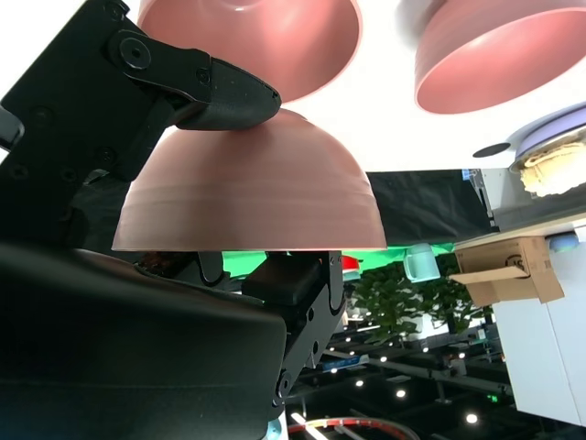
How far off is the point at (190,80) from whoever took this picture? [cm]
~8.5cm

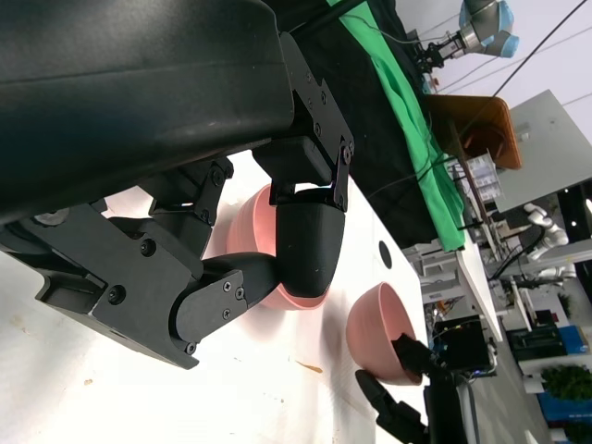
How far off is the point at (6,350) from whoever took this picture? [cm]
~17.6cm

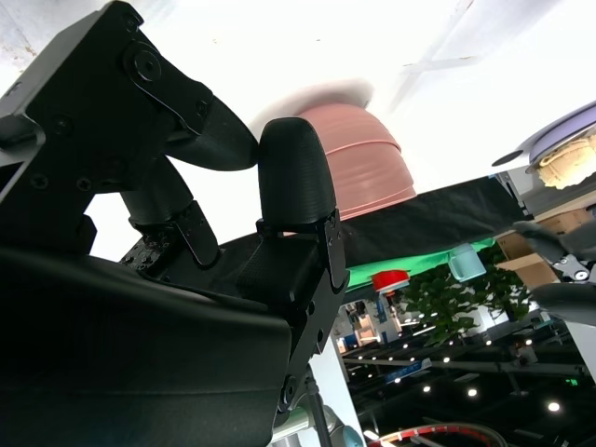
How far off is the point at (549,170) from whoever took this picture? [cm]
~65.6cm

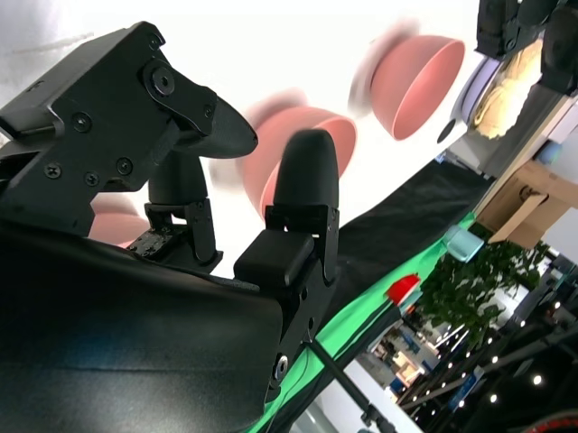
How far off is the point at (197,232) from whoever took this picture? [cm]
~13.4cm

